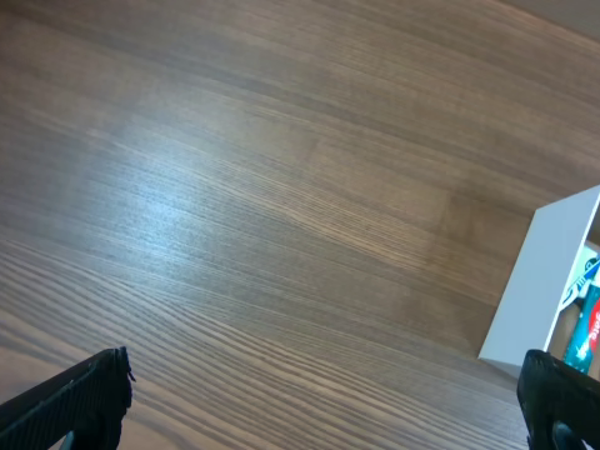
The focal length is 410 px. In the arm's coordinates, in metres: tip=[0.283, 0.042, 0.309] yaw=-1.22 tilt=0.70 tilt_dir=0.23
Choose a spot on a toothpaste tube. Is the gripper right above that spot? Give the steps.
Toothpaste tube: pixel (583, 344)
Spot straight below the gripper: (290, 333)
Error right in the image ≈ 0.294 m
Error up in the image ≈ -0.009 m
Image right, in the arm's axes = (cos(yaw), sin(yaw)) = (cos(-1.22), sin(-1.22)) = (0.344, -0.939)
Image up, in the arm's axes = (-sin(yaw), cos(yaw)) = (0.939, 0.344)
Move = error right · image right + error up · image up = 0.294 · (0.344, -0.939) + (-0.009) · (0.939, 0.344) = (0.093, -0.279) m
Goal = tip + move = (0.283, 0.042) + (0.093, -0.279) = (0.376, -0.237) m
Distance to move = √(0.093² + (-0.279)²) = 0.294 m
Lined up (within 0.02 m)? 0.294 ≥ 0.02, so no
